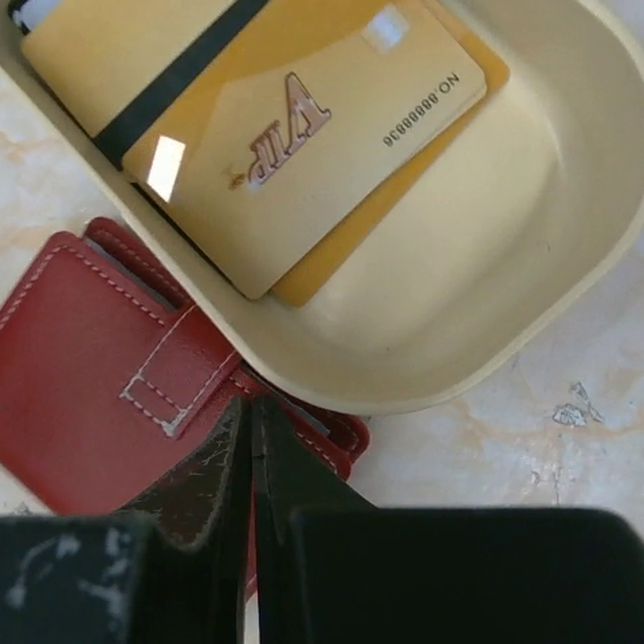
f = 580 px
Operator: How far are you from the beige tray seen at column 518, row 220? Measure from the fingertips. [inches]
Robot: about 3.4 in
